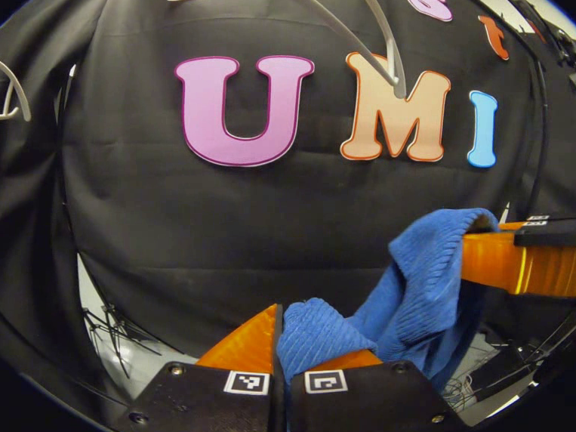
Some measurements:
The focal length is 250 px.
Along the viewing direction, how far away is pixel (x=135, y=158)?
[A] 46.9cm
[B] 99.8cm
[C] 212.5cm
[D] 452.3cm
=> A
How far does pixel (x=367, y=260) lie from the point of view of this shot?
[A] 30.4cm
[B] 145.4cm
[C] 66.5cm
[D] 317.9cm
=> C
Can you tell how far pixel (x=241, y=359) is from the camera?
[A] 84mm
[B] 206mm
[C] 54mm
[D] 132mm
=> A
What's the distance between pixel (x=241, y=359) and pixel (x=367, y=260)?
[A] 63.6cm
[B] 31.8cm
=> A
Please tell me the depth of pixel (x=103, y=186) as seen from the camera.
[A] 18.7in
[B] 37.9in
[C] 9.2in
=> A
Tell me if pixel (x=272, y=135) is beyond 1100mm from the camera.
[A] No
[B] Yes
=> A
